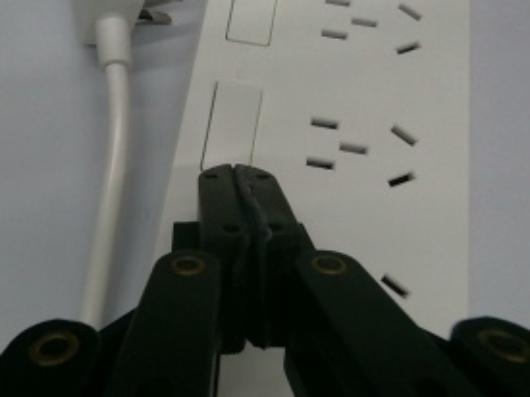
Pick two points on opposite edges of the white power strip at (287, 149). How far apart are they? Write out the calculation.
Real size ≈ 8.7 cm
Edge pixels: (177, 149), (468, 151)
Size in pixels = √((468 − 177)² + (151 − 149)²) = 291 px
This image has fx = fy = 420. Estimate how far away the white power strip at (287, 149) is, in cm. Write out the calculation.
Depth = focal length × real size / size in pixels = 420 × 8.7 / 291 = 12.6 cm
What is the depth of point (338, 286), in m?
0.069
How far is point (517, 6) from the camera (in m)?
0.166
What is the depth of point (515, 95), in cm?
15.5
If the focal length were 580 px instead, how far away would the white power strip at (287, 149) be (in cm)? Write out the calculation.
Depth = focal length × real size / size in pixels = 580 × 8.7 / 291 = 17.3 cm
